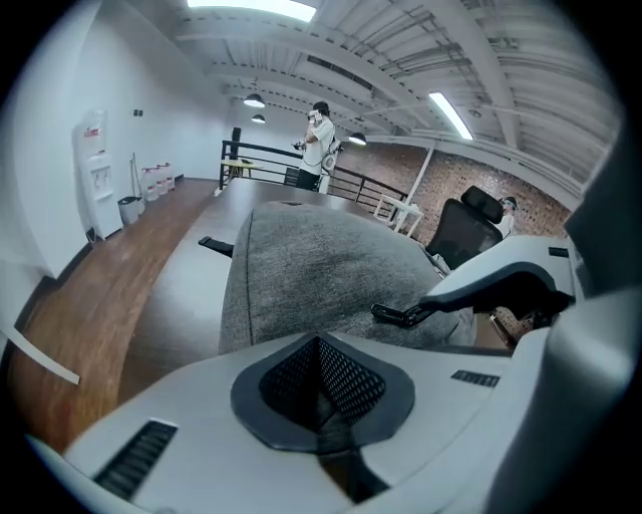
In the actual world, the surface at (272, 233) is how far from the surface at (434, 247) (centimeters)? Approximately 119.6 centimeters
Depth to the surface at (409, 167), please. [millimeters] Approximately 3332 millimeters
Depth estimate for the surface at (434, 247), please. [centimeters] Approximately 93.3 centimeters
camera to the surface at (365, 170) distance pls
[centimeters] Approximately 463.5 centimeters
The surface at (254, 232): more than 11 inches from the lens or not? No
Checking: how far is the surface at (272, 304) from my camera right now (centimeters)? Approximately 10.8 centimeters
